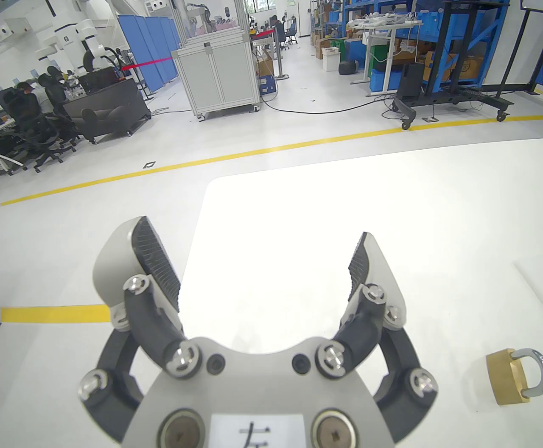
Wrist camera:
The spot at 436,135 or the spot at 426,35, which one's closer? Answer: the spot at 436,135
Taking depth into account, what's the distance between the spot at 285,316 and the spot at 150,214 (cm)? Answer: approx. 160 cm
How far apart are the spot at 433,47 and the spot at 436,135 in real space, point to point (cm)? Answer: approx. 134 cm
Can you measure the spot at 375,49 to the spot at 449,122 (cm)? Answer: approx. 172 cm
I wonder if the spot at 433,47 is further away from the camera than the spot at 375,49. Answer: no
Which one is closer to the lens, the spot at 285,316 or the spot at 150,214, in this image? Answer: the spot at 285,316
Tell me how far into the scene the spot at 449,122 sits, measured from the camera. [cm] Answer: approx. 177 cm
